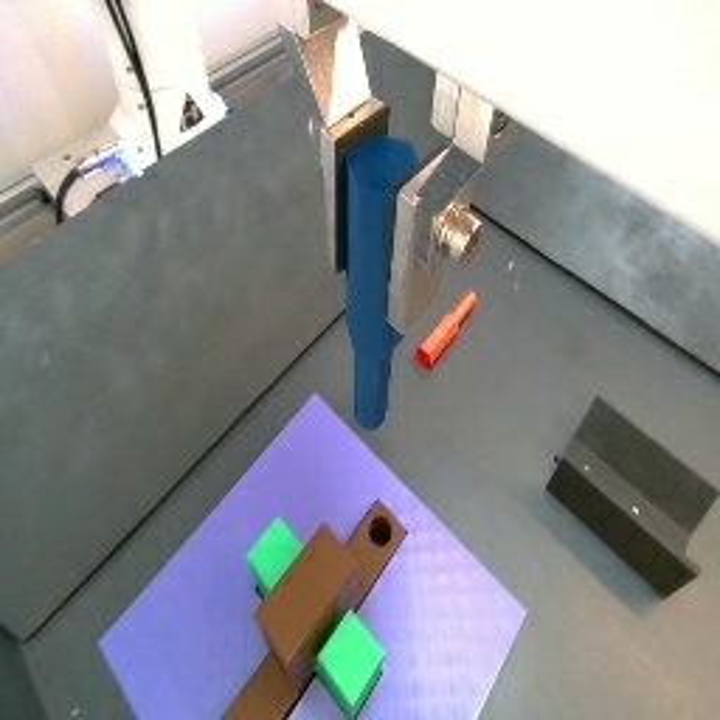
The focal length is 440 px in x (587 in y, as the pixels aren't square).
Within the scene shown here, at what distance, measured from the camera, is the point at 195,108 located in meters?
0.554

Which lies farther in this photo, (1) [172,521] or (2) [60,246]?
(1) [172,521]

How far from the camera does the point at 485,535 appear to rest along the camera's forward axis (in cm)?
41.7

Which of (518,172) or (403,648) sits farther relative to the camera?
(518,172)

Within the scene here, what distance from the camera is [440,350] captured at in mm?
508

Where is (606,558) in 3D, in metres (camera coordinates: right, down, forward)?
(0.238, 0.137, 0.407)

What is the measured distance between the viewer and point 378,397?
193 millimetres

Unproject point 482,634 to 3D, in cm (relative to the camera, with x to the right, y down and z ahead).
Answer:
(9.8, 15.2, 32.7)

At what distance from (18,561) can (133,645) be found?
12.8 cm

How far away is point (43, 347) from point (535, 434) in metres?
0.475

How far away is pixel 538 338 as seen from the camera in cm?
53.2

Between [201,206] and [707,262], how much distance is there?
1.868 ft

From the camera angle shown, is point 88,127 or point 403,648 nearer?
point 403,648

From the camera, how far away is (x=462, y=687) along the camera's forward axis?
31.1cm

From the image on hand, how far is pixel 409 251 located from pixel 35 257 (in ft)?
1.236

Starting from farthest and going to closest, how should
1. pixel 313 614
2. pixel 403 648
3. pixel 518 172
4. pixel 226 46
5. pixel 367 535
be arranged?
pixel 226 46 > pixel 518 172 > pixel 367 535 > pixel 403 648 > pixel 313 614

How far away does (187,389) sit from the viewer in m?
0.439

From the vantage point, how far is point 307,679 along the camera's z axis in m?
0.306

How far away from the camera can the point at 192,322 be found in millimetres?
442

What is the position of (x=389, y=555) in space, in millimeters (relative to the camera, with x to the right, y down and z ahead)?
(30, 113, 346)

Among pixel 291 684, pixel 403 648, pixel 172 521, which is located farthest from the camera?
pixel 172 521

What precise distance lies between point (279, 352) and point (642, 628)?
0.398 metres

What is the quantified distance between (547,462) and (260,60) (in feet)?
2.755
